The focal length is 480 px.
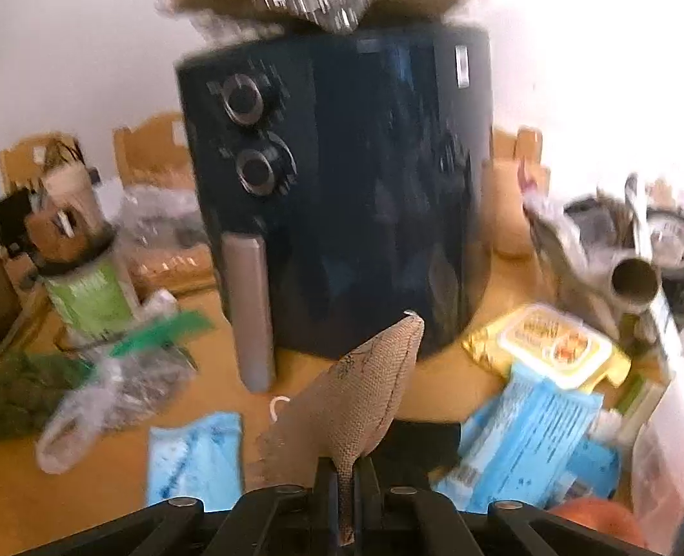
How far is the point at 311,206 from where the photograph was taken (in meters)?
0.332

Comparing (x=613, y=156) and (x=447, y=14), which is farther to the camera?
(x=613, y=156)

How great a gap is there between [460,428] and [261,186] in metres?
0.220

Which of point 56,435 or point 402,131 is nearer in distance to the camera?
point 402,131

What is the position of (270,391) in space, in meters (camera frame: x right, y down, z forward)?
(-0.060, 0.094, 0.397)

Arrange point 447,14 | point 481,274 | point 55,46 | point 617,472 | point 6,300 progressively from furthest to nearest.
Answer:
point 55,46, point 6,300, point 481,274, point 447,14, point 617,472

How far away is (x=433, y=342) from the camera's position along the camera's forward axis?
0.397m

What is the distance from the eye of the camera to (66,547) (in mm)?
65

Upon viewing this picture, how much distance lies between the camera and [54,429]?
35.5 centimetres

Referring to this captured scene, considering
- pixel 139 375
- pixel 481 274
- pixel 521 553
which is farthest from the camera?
pixel 481 274

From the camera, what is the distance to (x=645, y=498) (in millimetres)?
243

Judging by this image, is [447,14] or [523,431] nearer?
[523,431]

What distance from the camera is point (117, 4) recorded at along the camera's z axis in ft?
2.515

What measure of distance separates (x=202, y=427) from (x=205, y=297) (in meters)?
0.212

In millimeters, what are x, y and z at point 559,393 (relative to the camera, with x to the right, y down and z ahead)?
(152, 77, 308)

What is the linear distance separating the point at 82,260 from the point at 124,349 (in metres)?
0.101

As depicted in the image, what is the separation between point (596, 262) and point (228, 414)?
11.78 inches

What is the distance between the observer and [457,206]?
0.356m

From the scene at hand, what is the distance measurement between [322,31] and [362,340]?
236 millimetres

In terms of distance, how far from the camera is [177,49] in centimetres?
76.8

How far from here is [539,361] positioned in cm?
34.7

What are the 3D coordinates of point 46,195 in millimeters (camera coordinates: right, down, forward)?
(-296, -94, 423)
